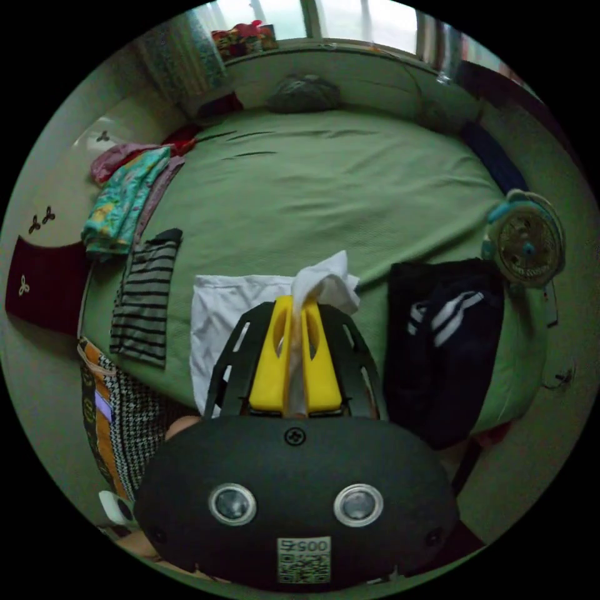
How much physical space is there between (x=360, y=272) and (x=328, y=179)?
12.46 inches

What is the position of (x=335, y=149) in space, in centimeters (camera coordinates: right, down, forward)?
(12.0, -56.3, 49.1)

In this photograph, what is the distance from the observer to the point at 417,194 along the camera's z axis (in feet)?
1.32

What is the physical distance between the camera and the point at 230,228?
42.5 cm

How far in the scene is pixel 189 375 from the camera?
36.3cm

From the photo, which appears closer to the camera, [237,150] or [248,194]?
[248,194]

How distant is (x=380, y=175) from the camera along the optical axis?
438 millimetres

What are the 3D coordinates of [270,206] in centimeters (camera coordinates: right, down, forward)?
(-8.6, -26.3, 43.0)

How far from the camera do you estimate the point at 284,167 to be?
0.47m

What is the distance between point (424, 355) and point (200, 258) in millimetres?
522

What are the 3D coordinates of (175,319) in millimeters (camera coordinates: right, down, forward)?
(-330, 41, 385)

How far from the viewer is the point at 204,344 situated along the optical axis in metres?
0.36

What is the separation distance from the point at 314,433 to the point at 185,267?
50.6cm

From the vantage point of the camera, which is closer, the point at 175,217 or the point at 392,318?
the point at 392,318

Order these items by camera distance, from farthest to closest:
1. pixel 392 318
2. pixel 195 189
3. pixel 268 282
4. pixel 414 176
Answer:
pixel 195 189
pixel 414 176
pixel 268 282
pixel 392 318

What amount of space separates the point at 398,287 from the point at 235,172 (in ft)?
2.08

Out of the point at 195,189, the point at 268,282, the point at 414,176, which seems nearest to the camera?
the point at 268,282

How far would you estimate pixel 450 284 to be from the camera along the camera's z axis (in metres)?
0.23

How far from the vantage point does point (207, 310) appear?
376 mm

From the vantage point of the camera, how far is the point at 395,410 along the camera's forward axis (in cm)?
21.9

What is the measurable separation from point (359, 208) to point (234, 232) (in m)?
0.33

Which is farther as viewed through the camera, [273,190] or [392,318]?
[273,190]

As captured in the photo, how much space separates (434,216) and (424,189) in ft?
0.40
